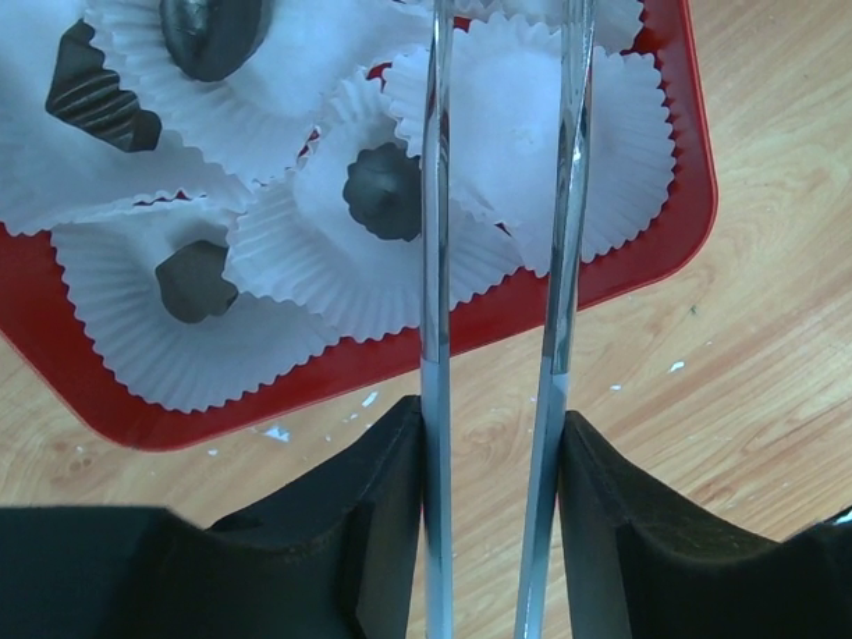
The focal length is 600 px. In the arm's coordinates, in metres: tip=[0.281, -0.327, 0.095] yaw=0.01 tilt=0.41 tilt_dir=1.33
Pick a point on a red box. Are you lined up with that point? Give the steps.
Red box: pixel (20, 301)
Spot straight below the gripper: (472, 289)
Error right in the image ≈ -0.123 m
Error up in the image ≈ 0.020 m
Image right, in the arm's axes = (cos(yaw), sin(yaw)) = (cos(0.01), sin(0.01)) = (1.000, 0.010)
Image up, in the arm's axes = (-sin(yaw), cos(yaw)) = (-0.010, 1.000)
Move = error right × image right + error up × image up = -0.123 × (1.000, 0.010) + 0.020 × (-0.010, 1.000) = (-0.123, 0.019) m
Target = tip + move = (0.281, -0.327) + (-0.123, 0.019) = (0.158, -0.308) m
Length of the move = √((-0.123)² + 0.019²) = 0.124 m
Lined up (within 0.02 m)? 0.124 ≥ 0.02, so no
